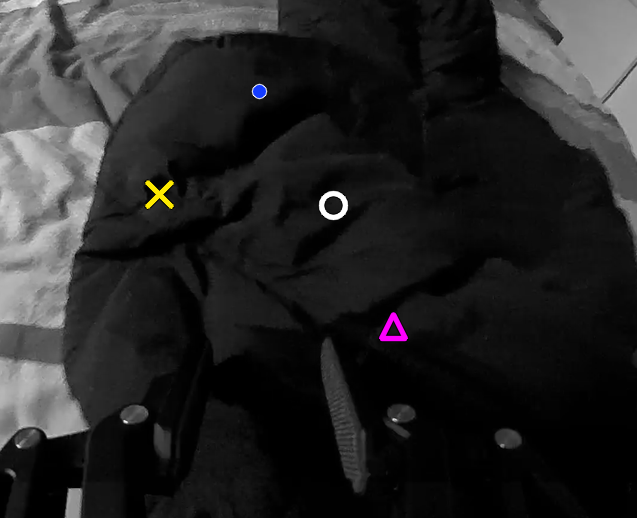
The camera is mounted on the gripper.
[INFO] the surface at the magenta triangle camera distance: 16.3 centimetres
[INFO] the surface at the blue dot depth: 20.2 centimetres
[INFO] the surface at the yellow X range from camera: 17.6 centimetres
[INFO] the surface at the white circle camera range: 18.5 centimetres
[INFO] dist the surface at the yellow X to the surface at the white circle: 8.9 centimetres
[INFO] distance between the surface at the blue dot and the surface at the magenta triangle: 15.0 centimetres
